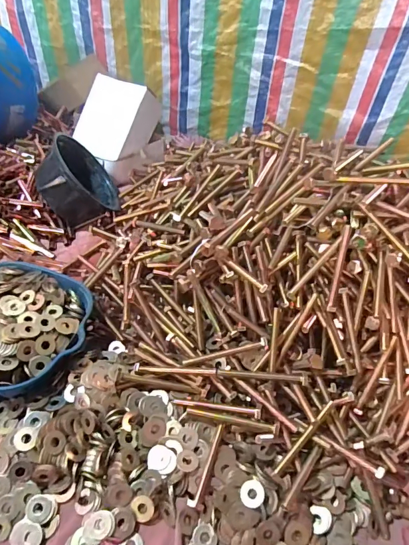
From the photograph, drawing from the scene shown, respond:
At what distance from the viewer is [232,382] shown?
478mm

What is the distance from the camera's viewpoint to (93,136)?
2.741 ft

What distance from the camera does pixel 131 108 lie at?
0.82m

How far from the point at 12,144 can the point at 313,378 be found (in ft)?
2.47

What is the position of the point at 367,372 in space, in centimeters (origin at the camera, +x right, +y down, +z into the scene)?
(20.3, 12.5, 49.3)

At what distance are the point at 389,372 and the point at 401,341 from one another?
1.67 inches

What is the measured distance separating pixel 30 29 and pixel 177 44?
1.348ft

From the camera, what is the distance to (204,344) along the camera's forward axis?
1.682 ft

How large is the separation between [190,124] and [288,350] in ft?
2.53

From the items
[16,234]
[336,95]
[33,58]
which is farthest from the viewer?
[33,58]

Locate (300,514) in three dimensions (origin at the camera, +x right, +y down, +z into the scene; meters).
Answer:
(0.099, 0.250, 0.410)

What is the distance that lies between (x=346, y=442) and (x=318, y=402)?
2.05 inches

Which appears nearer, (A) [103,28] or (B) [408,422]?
(B) [408,422]

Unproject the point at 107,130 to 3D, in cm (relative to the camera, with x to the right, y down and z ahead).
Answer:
(-20.4, -29.8, 83.2)

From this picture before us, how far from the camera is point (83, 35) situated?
979 mm

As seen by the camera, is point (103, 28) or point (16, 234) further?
point (103, 28)

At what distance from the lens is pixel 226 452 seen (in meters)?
0.44

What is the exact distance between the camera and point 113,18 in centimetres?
92.2

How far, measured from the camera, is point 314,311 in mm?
486

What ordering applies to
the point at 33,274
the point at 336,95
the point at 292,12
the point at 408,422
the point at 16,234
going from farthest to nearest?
the point at 336,95 → the point at 292,12 → the point at 16,234 → the point at 33,274 → the point at 408,422

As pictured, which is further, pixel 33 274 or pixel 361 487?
pixel 33 274

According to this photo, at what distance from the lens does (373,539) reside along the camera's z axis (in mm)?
423

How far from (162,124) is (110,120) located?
0.995 ft
